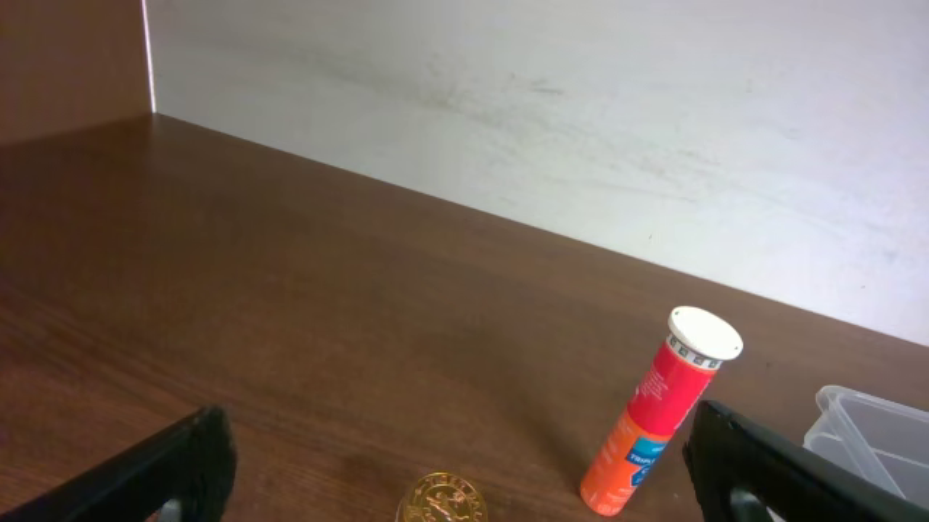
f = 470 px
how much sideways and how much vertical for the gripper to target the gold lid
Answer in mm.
left by 12 millimeters, down by 161 millimeters
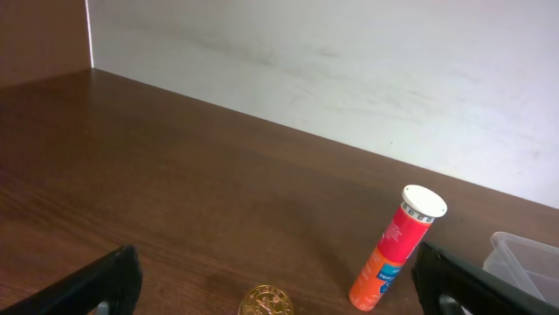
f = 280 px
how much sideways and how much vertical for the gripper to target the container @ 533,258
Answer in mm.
right by 247 millimeters, down by 137 millimeters
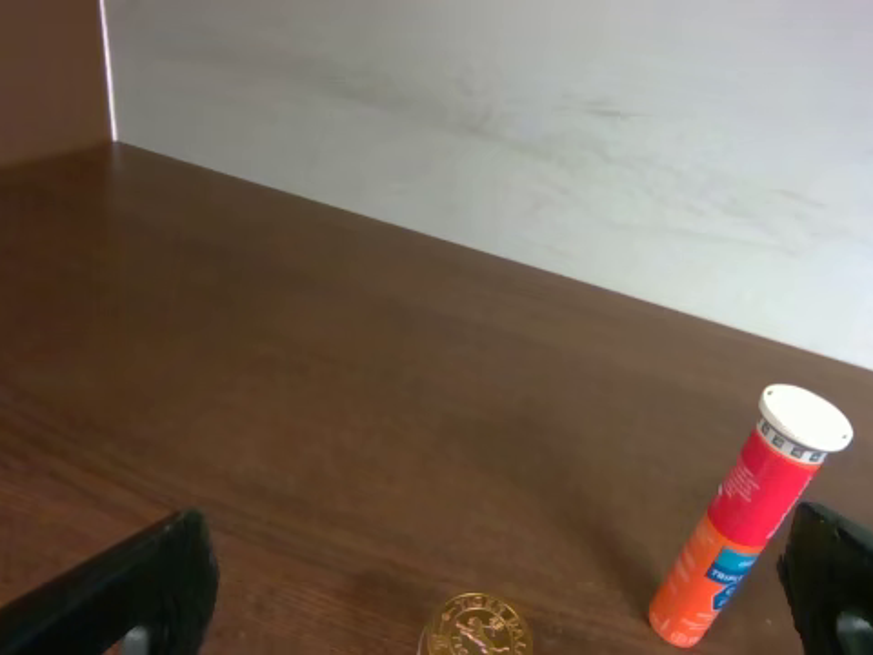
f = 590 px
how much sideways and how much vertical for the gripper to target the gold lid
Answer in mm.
left by 12 millimeters, down by 162 millimeters
